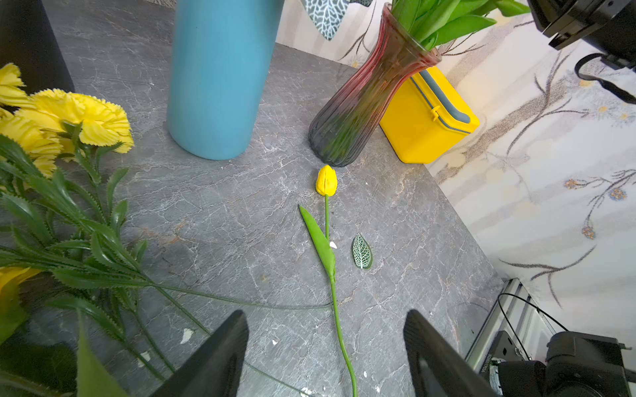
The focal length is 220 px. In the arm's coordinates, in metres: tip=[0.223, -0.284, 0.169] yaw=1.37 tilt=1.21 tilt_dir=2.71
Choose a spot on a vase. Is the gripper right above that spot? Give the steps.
Vase: at (345, 121)
Where the gripper would land: (234, 355)
Error right in the image ≈ 0.081 m
Error up in the image ≈ 0.279 m
Image right, in the arm's axes = (cos(yaw), sin(yaw)) = (cos(1.37), sin(1.37)) = (0.199, 0.980)
Image up, in the arm's axes = (-sin(yaw), cos(yaw)) = (-0.980, 0.199)
Move = error right * image right + error up * image up = 0.081 * (0.199, 0.980) + 0.279 * (-0.980, 0.199) = (-0.257, 0.135) m
Goal = tip + move = (0.223, -0.284) + (-0.257, 0.135) = (-0.034, -0.149) m
Length of the move = sqrt((-0.257)^2 + 0.135^2) = 0.290 m
Lined up (within 0.02 m)? 0.290 >= 0.02, so no
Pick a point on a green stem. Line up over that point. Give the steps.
Green stem: at (151, 341)
Where the gripper would land: (234, 355)
Error right in the image ≈ -0.065 m
Error up in the image ≈ 0.005 m
Image right, in the arm's axes = (cos(yaw), sin(yaw)) = (cos(1.37), sin(1.37)) = (0.199, 0.980)
Image up, in the arm's axes = (-sin(yaw), cos(yaw)) = (-0.980, 0.199)
Move = error right * image right + error up * image up = -0.065 * (0.199, 0.980) + 0.005 * (-0.980, 0.199) = (-0.018, -0.063) m
Goal = tip + move = (0.223, -0.284) + (-0.018, -0.063) = (0.205, -0.347) m
Length of the move = sqrt((-0.018)^2 + (-0.063)^2) = 0.066 m
Lined up before moving (within 0.02 m)? 0.066 >= 0.02, so no
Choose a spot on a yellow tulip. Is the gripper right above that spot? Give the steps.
Yellow tulip: at (328, 179)
Where the gripper would land: (234, 355)
Error right in the image ≈ 0.084 m
Error up in the image ≈ 0.211 m
Image right, in the arm's axes = (cos(yaw), sin(yaw)) = (cos(1.37), sin(1.37)) = (0.199, 0.980)
Image up, in the arm's axes = (-sin(yaw), cos(yaw)) = (-0.980, 0.199)
Move = error right * image right + error up * image up = 0.084 * (0.199, 0.980) + 0.211 * (-0.980, 0.199) = (-0.190, 0.124) m
Goal = tip + move = (0.223, -0.284) + (-0.190, 0.124) = (0.033, -0.160) m
Length of the move = sqrt((-0.190)^2 + 0.124^2) = 0.227 m
Lined up (within 0.02 m)? 0.227 >= 0.02, so no
